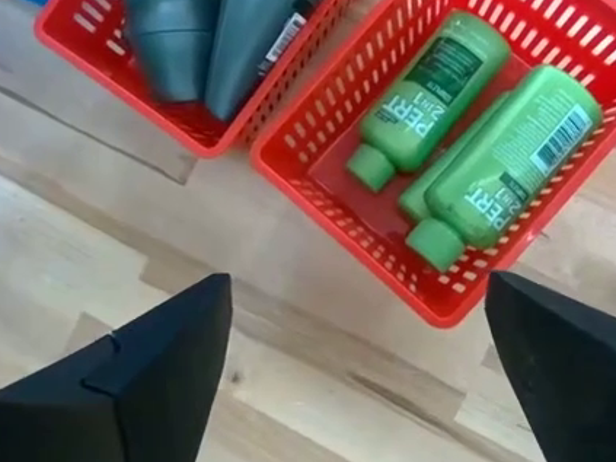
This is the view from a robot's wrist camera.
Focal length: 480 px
Hey, could you tell me where the green tube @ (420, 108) sits relative to the gripper camera? Give me x, y, z in cm, with the axes defined as x right, y down, z forward.
Answer: (4.7, -5.3, 23.2)
